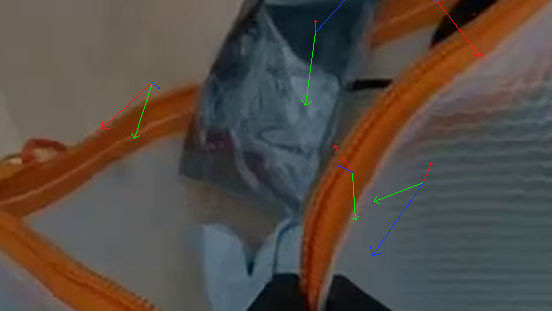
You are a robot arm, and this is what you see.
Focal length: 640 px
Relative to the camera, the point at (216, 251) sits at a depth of 254 mm.
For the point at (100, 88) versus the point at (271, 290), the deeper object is the point at (100, 88).
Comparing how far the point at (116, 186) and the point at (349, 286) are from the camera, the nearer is the point at (349, 286).
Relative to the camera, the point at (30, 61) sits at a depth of 290 mm.
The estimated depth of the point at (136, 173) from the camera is 267 mm.
